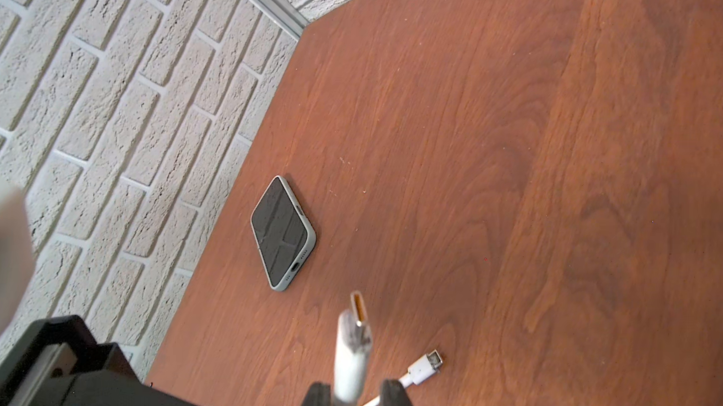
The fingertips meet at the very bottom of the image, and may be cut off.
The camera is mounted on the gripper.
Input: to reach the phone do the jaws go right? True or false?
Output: False.
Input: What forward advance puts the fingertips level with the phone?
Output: 28.1 cm.
